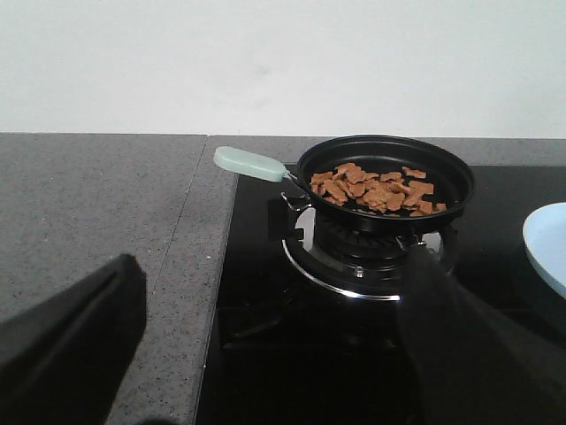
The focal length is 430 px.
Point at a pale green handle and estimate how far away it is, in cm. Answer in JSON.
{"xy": [234, 159], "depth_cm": 37.2}
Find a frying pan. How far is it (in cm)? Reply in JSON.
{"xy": [380, 154], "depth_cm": 48.4}
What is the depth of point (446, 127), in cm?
69.3
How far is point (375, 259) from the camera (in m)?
0.406
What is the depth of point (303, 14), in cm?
60.1
